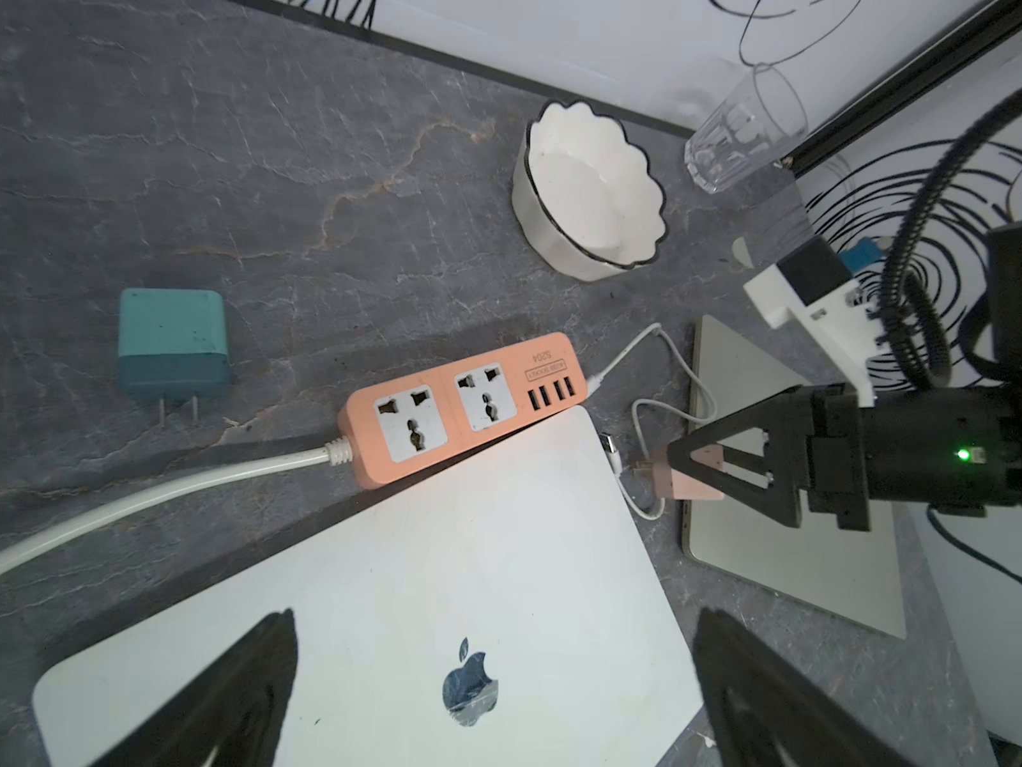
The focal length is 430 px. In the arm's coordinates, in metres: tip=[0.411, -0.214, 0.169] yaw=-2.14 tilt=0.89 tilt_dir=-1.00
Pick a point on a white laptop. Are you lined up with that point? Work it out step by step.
White laptop: at (499, 557)
Spot straight below the gripper: (360, 579)
Offset right in the picture: about 0.080 m
Offset up in the picture: about 0.008 m
Picture right, in the arm's axes = (cos(yaw), sin(yaw)) = (cos(-2.14), sin(-2.14)) = (-0.539, -0.842)
Picture up, in the arm's axes = (-sin(yaw), cos(yaw)) = (0.842, -0.539)
Move = offset right * picture right + offset up * picture up = 0.080 * (-0.539, -0.842) + 0.008 * (0.842, -0.539) = (-0.036, -0.072) m
Goal = tip + move = (0.411, -0.214) + (-0.036, -0.072) = (0.375, -0.286) m
Distance to move = sqrt((-0.036)^2 + (-0.072)^2) = 0.080 m
Lined up (within 0.02 m)? 0.080 >= 0.02, so no
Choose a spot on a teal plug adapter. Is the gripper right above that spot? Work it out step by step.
Teal plug adapter: at (172, 323)
Spot straight below the gripper: (360, 579)
Offset right in the picture: about -0.099 m
Offset up in the picture: about 0.108 m
Picture right, in the arm's axes = (cos(yaw), sin(yaw)) = (cos(-2.14), sin(-2.14)) = (-0.539, -0.842)
Picture up, in the arm's axes = (-sin(yaw), cos(yaw)) = (0.842, -0.539)
Move = offset right * picture right + offset up * picture up = -0.099 * (-0.539, -0.842) + 0.108 * (0.842, -0.539) = (0.144, 0.025) m
Goal = tip + move = (0.411, -0.214) + (0.144, 0.025) = (0.555, -0.189) m
Distance to move = sqrt(0.144^2 + 0.025^2) = 0.146 m
Lined up (within 0.02 m)? 0.146 >= 0.02, so no
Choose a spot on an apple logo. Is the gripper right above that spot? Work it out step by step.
Apple logo: at (469, 691)
Spot straight below the gripper: (360, 579)
Offset right in the picture: about 0.062 m
Offset up in the picture: about -0.054 m
Picture right, in the arm's axes = (cos(yaw), sin(yaw)) = (cos(-2.14), sin(-2.14)) = (-0.539, -0.842)
Picture up, in the arm's axes = (-sin(yaw), cos(yaw)) = (0.842, -0.539)
Move = offset right * picture right + offset up * picture up = 0.062 * (-0.539, -0.842) + (-0.054) * (0.842, -0.539) = (-0.079, -0.023) m
Goal = tip + move = (0.411, -0.214) + (-0.079, -0.023) = (0.332, -0.237) m
Distance to move = sqrt((-0.079)^2 + (-0.023)^2) = 0.082 m
Lined up (within 0.02 m)? 0.082 >= 0.02, so no
